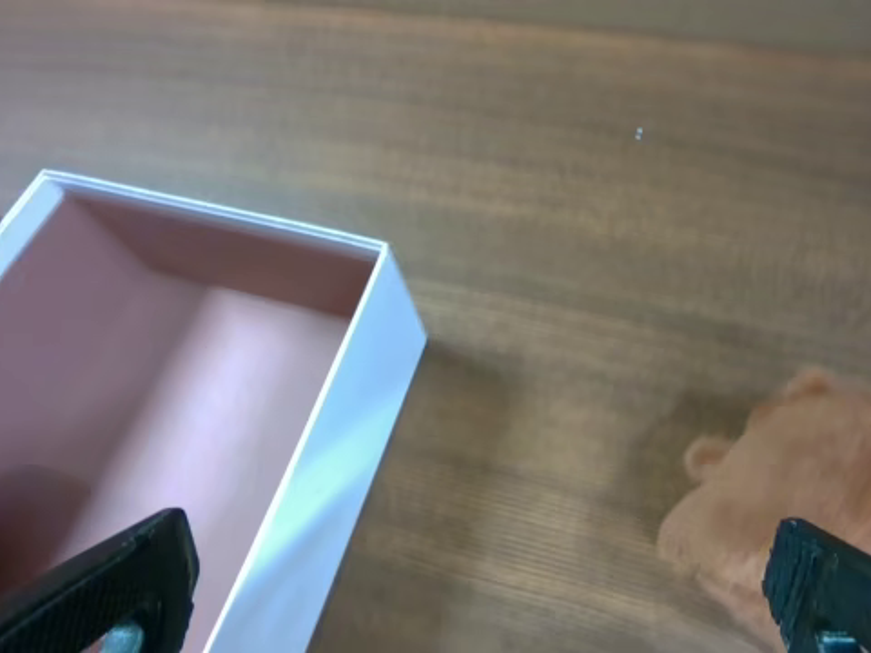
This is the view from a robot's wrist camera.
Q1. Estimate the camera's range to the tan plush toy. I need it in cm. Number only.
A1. 20.0

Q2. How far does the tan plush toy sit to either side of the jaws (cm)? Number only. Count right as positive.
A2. +12.0

